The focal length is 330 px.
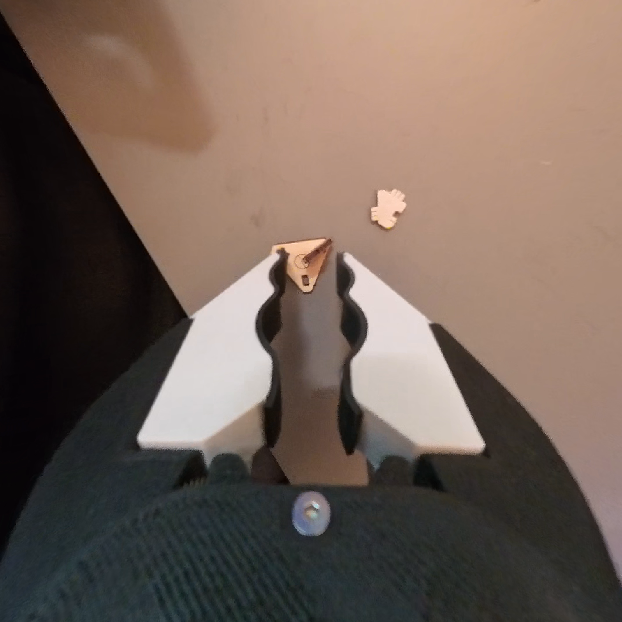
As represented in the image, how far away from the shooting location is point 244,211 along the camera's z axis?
0.519 feet

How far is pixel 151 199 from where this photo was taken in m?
0.16

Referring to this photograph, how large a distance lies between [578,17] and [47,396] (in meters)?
0.28

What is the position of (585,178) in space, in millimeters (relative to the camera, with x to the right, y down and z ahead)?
(114, -56, 133)

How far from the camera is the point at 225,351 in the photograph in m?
0.09

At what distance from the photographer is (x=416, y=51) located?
12.0 centimetres

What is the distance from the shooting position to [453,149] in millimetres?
135

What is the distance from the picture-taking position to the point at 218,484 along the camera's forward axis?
0.194 feet

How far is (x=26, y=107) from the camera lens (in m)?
0.16

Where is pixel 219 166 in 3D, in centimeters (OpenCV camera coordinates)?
(-4.3, -6.9, 15.0)

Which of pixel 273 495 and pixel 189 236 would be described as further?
pixel 189 236

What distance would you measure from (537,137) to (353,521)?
154mm

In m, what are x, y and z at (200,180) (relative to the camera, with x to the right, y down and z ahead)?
(-0.054, -0.064, 0.154)

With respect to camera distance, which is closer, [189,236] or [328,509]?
[328,509]

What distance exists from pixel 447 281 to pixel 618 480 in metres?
0.17

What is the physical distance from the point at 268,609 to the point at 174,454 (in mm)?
30

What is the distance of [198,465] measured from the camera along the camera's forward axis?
6.5 centimetres

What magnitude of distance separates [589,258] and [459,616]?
162 mm

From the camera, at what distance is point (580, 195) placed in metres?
0.14

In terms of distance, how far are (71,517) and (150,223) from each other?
0.14 metres
